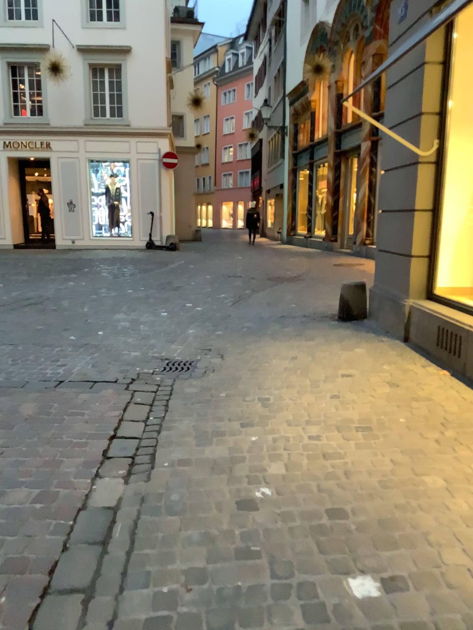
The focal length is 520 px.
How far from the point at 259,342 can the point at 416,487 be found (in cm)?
266

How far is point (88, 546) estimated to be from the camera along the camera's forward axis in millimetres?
1967

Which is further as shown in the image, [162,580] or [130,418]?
[130,418]

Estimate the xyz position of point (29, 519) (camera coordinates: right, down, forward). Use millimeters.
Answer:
(-844, 866, 2123)

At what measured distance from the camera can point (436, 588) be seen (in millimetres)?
1693

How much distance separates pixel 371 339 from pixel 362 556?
3121 millimetres

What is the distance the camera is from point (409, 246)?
4.75 meters

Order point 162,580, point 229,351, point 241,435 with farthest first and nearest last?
point 229,351
point 241,435
point 162,580

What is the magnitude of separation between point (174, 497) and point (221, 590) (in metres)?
0.63

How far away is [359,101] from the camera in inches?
152

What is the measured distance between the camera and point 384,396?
3.42m

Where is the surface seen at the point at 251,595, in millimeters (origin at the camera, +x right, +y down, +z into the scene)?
(52, 946, 1703)

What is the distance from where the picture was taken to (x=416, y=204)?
4.64 meters

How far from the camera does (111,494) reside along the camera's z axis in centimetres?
233

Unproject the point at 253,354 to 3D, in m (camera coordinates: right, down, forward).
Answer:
(0.16, 0.40, 4.48)

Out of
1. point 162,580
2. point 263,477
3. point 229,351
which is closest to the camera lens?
point 162,580

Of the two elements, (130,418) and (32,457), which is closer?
(32,457)

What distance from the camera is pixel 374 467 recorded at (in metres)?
2.49

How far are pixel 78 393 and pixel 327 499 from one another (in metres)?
1.99

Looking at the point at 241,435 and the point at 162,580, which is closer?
the point at 162,580

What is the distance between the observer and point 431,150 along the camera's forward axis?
14.7ft

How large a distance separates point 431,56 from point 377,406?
3106 millimetres

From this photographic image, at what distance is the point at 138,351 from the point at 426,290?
8.65 ft
